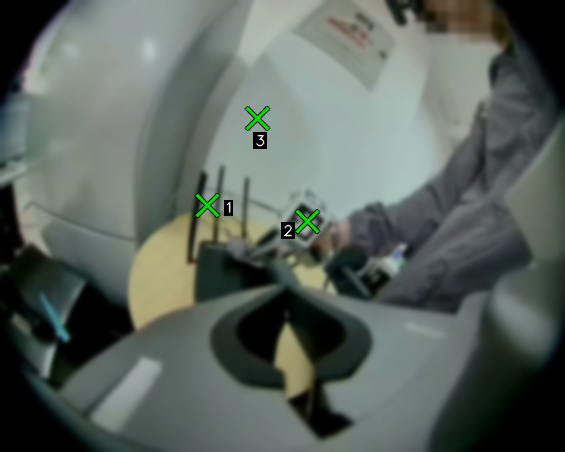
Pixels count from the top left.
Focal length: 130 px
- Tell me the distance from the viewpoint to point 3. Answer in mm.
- 430 mm from the camera.
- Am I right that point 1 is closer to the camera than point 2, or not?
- no
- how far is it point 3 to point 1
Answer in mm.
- Straight line: 421 mm.
